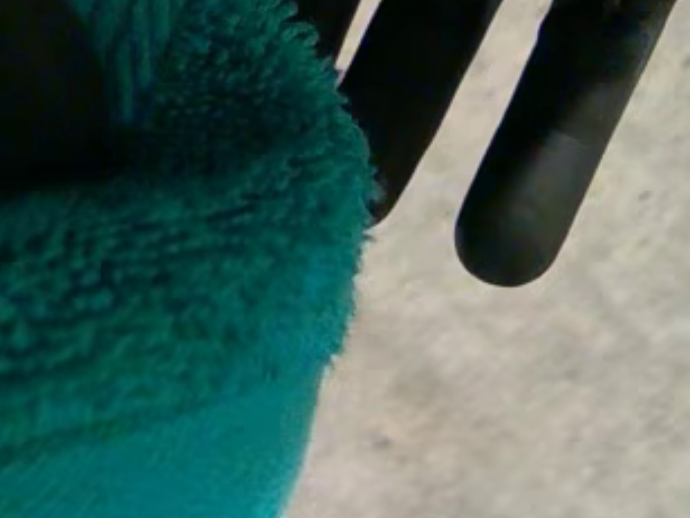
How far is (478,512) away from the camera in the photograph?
0.651 metres

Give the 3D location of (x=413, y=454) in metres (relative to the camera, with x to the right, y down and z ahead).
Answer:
(0.048, 0.143, 0.660)

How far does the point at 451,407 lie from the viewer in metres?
0.644

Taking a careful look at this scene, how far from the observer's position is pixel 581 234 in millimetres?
594

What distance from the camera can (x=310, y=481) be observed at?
2.270 ft

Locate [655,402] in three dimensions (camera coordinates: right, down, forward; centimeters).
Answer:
(19.8, 9.3, 59.6)

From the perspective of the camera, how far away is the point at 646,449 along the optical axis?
604mm

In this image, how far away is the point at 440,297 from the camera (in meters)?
0.634

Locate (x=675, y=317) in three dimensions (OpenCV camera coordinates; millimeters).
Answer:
(205, 37, 583)

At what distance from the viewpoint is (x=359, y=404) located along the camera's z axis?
668mm

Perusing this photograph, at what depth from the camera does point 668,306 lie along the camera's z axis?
0.583 metres

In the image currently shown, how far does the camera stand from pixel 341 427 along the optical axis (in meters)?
0.676
